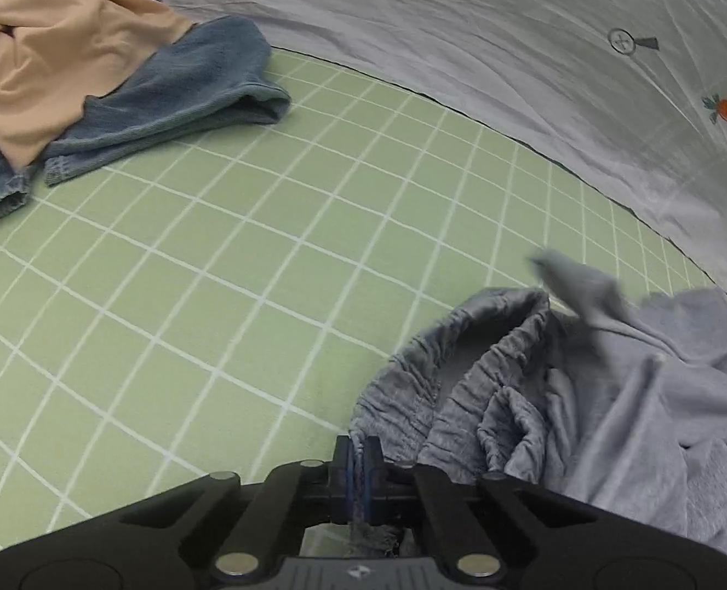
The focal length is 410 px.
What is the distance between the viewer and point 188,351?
0.192 metres

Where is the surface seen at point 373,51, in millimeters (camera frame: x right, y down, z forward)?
(12, -269, 392)

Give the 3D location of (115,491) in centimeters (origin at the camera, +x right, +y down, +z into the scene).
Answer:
(-11.4, 8.6, 14.6)

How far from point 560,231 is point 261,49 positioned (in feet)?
0.997

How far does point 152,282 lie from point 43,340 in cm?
7.3

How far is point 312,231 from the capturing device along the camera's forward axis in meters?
0.250

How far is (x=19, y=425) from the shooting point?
147 millimetres

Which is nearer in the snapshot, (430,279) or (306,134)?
(430,279)

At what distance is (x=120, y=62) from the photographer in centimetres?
29.0

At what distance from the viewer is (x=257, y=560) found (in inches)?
2.15

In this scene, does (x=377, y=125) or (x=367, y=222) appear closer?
(x=367, y=222)

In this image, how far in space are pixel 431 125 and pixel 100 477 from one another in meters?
0.367

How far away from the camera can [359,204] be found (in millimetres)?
272

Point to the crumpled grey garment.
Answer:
(632, 388)

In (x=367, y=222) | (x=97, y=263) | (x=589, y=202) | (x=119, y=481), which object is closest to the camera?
(x=119, y=481)

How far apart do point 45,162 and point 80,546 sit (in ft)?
1.040

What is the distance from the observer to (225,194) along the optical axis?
0.835 ft

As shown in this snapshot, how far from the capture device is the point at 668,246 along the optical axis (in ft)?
1.186

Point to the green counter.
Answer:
(194, 290)
